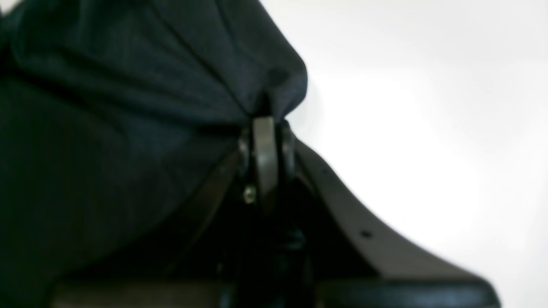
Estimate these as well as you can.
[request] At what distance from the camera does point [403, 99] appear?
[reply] Roughly 0.116 m.
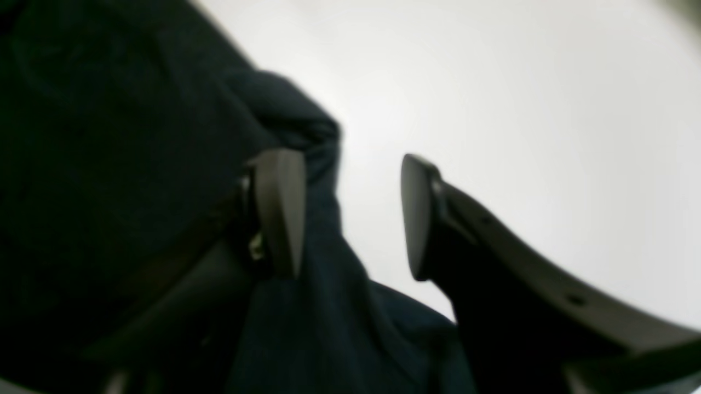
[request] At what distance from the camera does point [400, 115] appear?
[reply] Roughly 0.199 m.
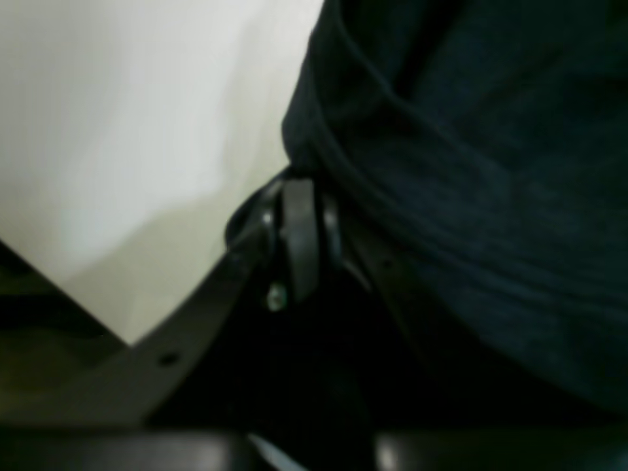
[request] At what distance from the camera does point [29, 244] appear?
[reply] Roughly 0.191 m.
